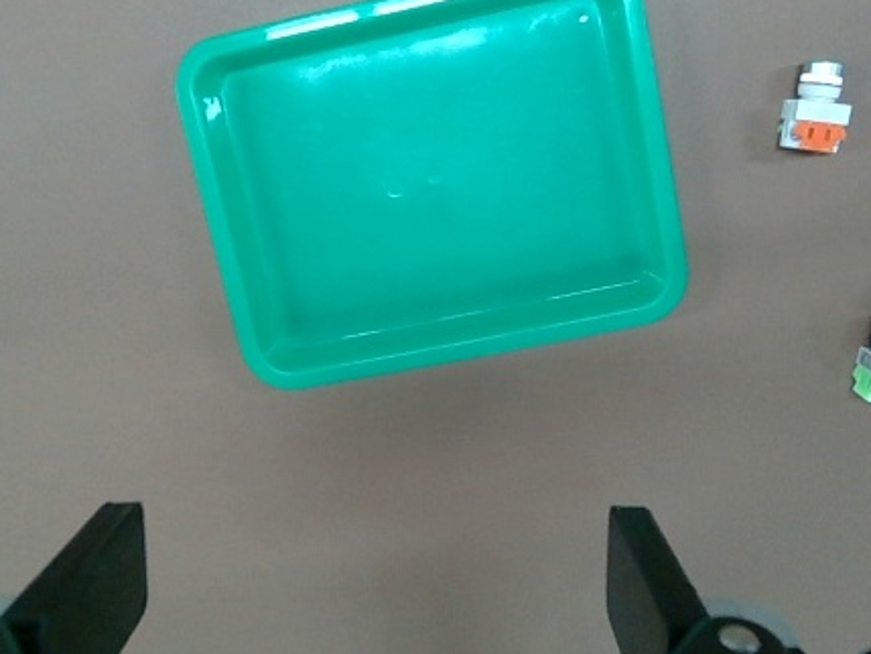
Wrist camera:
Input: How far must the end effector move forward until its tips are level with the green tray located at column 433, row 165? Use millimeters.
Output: Looks like 420 millimeters.
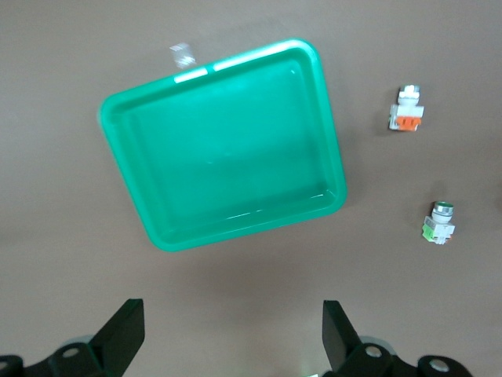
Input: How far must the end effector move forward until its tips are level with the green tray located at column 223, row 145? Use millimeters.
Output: Looks like 320 millimeters.
